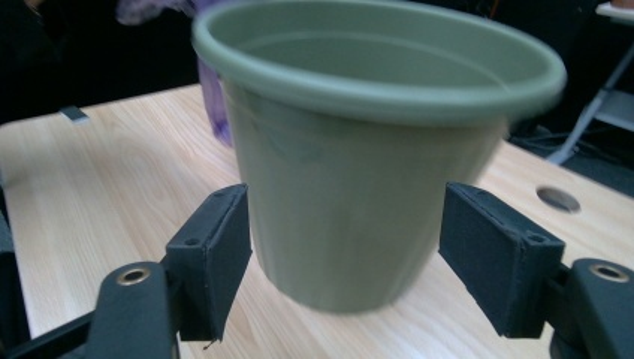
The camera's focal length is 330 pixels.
1. i need the depth for the bucket at pixel (x=359, y=150)
Measure in centimetres.
14.9 centimeters
2. how far away is the spot at (x=335, y=177) from the camera in this shot
Measure in centimetres.
16.5 centimeters
3. Quick one: how much further out is the spot at (x=504, y=165) than the spot at (x=142, y=244)? Measure in centimetres.
15.7 centimeters
4. Measure how far the bucket at pixel (x=359, y=150) and the spot at (x=504, y=165) are from each other. Measure in centimetres.
39.7 centimeters
5. Given the spot at (x=470, y=166) and the spot at (x=435, y=51), return the one closer to the camera.
The spot at (x=470, y=166)
6. what is distance of the spot at (x=543, y=86) to the camera
Measure in centimetres.
15.6 centimeters
7. I'm wondering how far the spot at (x=335, y=177) is from the spot at (x=470, y=166). Measure in centimetres.
7.1 centimeters
